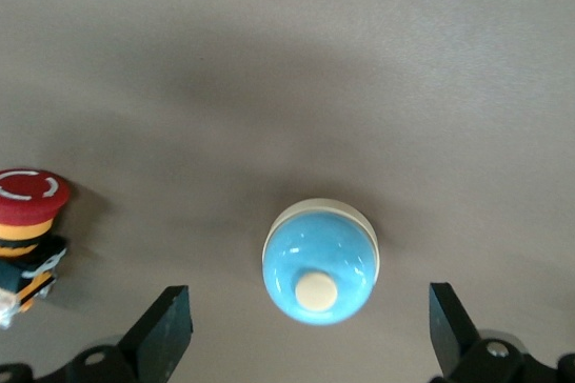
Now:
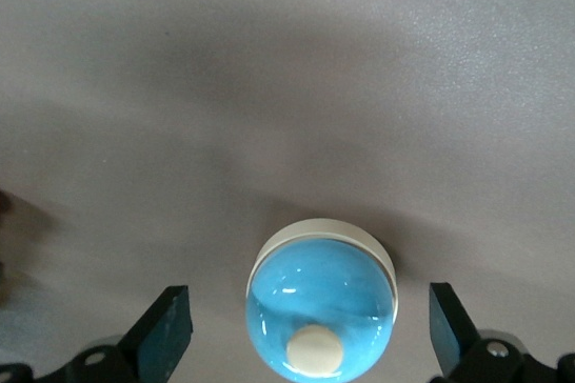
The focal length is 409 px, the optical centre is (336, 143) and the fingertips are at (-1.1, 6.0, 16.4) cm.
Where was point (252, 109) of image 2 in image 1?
[265, 115]
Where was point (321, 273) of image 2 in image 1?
[319, 237]
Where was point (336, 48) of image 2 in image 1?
[327, 69]
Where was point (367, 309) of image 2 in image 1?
[354, 263]
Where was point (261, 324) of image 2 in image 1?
[275, 277]
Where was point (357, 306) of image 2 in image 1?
[347, 260]
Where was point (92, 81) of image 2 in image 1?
[143, 95]
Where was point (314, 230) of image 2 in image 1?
[314, 206]
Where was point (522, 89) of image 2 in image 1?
[469, 97]
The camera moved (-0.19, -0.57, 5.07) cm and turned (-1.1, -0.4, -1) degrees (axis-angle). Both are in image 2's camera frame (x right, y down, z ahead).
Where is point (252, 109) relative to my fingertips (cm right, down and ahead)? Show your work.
In image 1: (265, 115)
Lens distortion: small
With the camera's turn undone = (265, 115) rotated by (1.1, 0.4, 1) degrees = (268, 106)
Shift in x = 268 − 252 = 16 px
Pixels from centre = 268 − 336 = -68 px
Depth = (focal length × move right − pixels from centre × move ahead) ÷ shift = (409 × (-0.19) − (-68) × 5.07) ÷ 16 = (-77.71 − (-344.76)) ÷ 16 = 267.05 ÷ 16 = 16.7 cm
Right of the camera = (x − centre x) × depth ÷ focal length = (252 − 336) × 16.7 ÷ 409 = -3.4 cm
Down from the camera = (y − centre y) × depth ÷ focal length = (109 − 143) × 16.7 ÷ 409 = -1.4 cm
From the fingertips = (right, down, depth) − fingertips = (-3.4, -1.4, 16.7) − (-1.1, 6.0, 16.4) = (-2.3, -7.4, 0.3) cm
Between the fingers? no
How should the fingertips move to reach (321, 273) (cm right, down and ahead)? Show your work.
In image 1: (319, 237)
Lens distortion: small
With the camera's turn undone = (319, 237) rotated by (1.1, 0.4, 1) degrees = (320, 228)
Shift in y = 228 − 273 = -45 px
Pixels from centre = 228 − 143 = 85 px
Depth = (focal length × move down − pixels from centre × move ahead) ÷ shift = (409 × (-0.57) − 85 × 5.07) ÷ (-45) = (-233.13 − 430.95) ÷ (-45) = -664.08 ÷ (-45) = 14.8 cm
Right of the camera = (x − centre x) × depth ÷ focal length = (321 − 336) × 14.8 ÷ 409 = -0.5 cm
Down from the camera = (y − centre y) × depth ÷ focal length = (273 − 143) × 14.8 ÷ 409 = 4.7 cm
From the fingertips = (right, down, depth) − fingertips = (-0.5, 4.7, 14.8) − (-1.1, 6.0, 16.4) = (0.6, -1.3, -1.6) cm
Between the fingers? maybe
